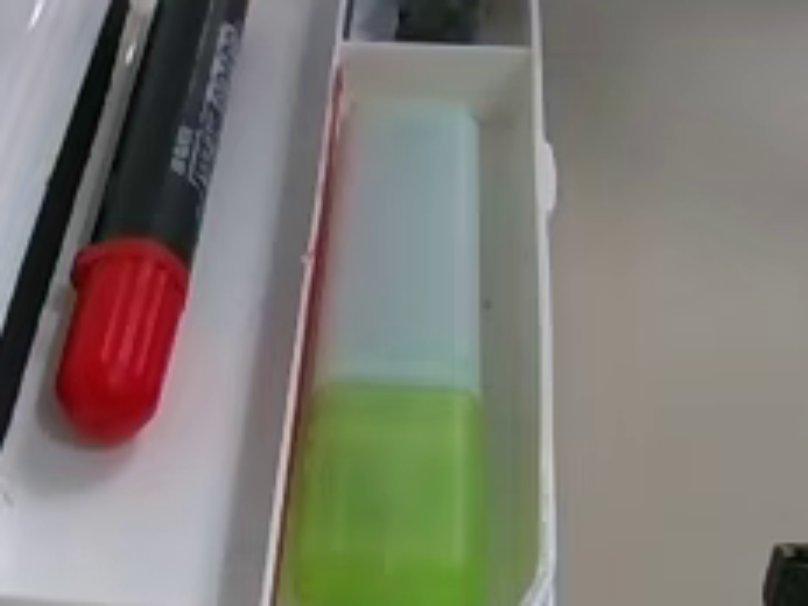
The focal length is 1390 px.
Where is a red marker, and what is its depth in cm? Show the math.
Position in the image: (127, 274)
Opposite edges: (108, 187), (200, 207)
Size in pixels = sqrt((200 - 108)**2 + (207 - 187)**2) = 94 px
True size ~ 1.6 cm
Distance = focal length * true size / size in pixels = 1390 * 1.6 / 94 = 23.7 cm
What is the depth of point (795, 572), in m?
0.096
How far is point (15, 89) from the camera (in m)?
0.253
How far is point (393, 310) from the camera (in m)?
0.215
